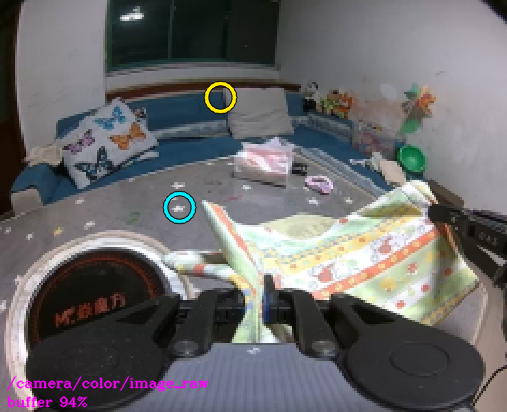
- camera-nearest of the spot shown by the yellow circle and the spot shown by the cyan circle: The spot shown by the cyan circle
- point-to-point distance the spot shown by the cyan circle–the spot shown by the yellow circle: 1667 mm
